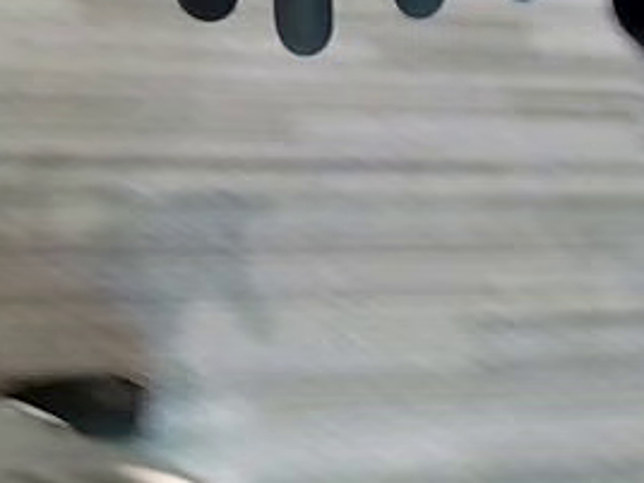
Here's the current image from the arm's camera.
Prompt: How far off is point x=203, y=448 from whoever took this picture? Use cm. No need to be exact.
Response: roughly 55 centimeters

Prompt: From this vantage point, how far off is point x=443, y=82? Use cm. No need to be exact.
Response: roughly 60 centimeters

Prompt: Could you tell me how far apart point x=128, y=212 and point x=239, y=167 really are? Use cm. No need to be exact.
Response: roughly 9 centimeters

